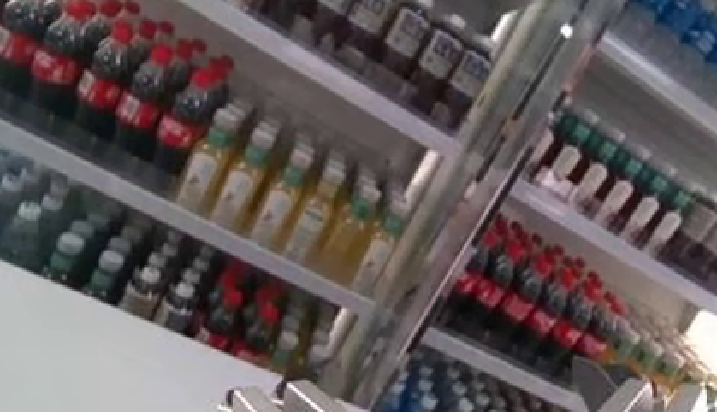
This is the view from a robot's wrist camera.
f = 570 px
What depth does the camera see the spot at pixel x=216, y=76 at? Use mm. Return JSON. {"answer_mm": 1127}
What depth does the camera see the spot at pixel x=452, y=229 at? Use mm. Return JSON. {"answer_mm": 989}
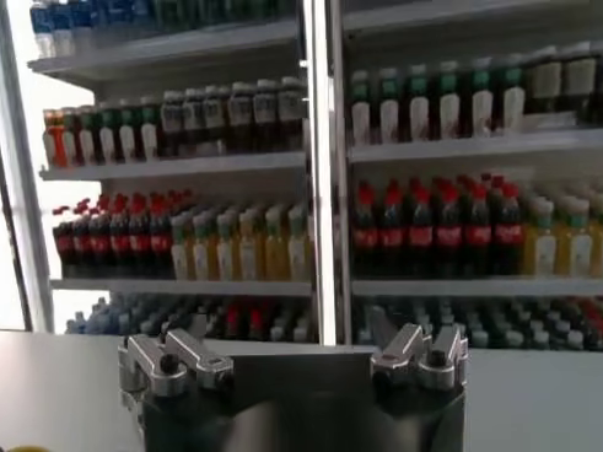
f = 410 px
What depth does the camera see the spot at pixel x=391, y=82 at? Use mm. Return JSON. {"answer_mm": 771}
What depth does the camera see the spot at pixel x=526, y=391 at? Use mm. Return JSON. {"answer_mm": 466}
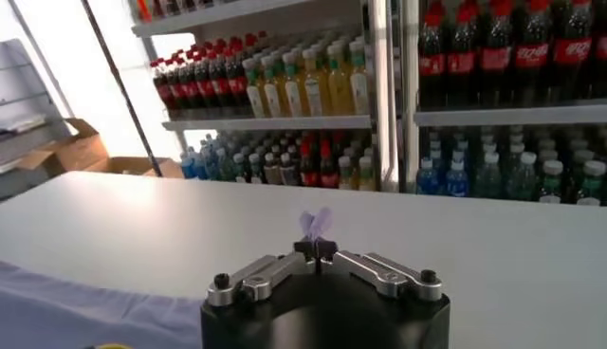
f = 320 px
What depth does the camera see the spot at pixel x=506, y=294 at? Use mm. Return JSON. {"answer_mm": 263}
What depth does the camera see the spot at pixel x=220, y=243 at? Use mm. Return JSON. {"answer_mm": 397}
